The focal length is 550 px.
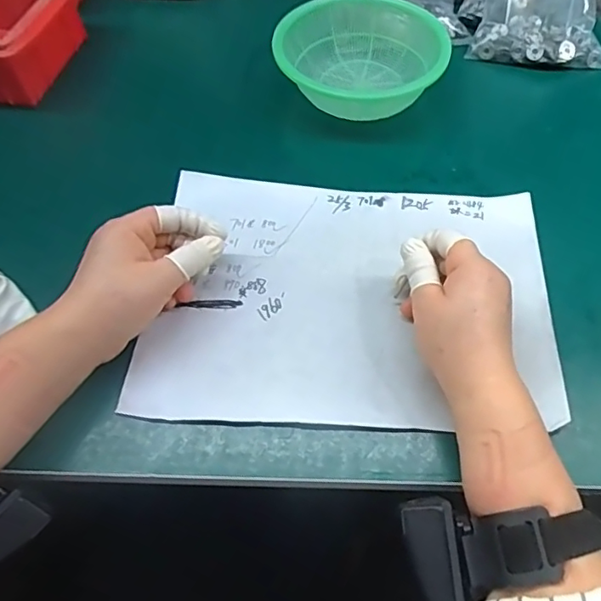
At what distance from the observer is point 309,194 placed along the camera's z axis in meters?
0.474

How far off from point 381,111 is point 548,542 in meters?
0.393

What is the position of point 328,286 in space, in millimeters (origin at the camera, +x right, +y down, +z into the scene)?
(24, -11, 421)

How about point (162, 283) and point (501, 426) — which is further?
point (162, 283)

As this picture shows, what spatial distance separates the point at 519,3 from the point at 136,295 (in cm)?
49.3

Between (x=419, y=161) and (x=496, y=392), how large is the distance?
0.867 ft

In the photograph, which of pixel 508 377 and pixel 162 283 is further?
pixel 162 283

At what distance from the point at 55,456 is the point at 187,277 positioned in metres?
0.138

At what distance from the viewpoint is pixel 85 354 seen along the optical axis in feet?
1.200

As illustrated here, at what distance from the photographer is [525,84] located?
54.3cm

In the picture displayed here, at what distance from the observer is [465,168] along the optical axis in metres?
0.481

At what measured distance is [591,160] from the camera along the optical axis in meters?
0.464

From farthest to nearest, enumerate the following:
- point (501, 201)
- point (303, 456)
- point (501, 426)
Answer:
1. point (501, 201)
2. point (303, 456)
3. point (501, 426)

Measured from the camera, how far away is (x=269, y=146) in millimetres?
553

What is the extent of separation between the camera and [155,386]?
1.276 feet

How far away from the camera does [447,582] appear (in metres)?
0.296

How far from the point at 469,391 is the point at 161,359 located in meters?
0.212

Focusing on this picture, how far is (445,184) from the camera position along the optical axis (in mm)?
472

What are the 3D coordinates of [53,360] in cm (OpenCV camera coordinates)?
(-14.3, 3.5, 35.3)

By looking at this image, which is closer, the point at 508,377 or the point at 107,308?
the point at 508,377

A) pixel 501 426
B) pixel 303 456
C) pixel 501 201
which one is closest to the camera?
pixel 501 426

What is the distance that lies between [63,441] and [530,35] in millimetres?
558

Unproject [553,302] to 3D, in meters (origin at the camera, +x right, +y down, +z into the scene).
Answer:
(0.190, 0.001, 0.391)
